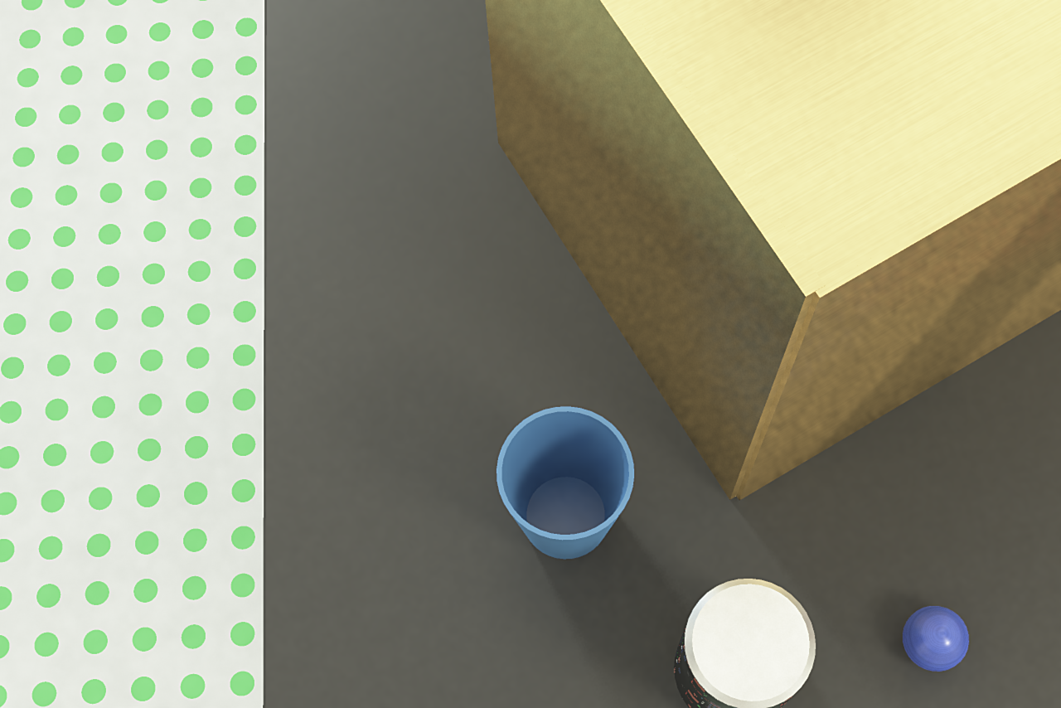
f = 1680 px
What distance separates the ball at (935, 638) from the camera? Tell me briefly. Maybe 1015 mm.
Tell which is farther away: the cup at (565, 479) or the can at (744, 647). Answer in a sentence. I'd go with the cup.
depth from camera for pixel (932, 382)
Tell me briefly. 1095 mm.
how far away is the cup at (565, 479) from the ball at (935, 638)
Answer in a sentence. It comes to 251 mm.
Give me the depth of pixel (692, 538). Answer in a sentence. It's 1078 mm away.
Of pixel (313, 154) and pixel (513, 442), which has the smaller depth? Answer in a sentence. Pixel (513, 442) is nearer the lens.
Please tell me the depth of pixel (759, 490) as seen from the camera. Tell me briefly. About 1087 mm from the camera.
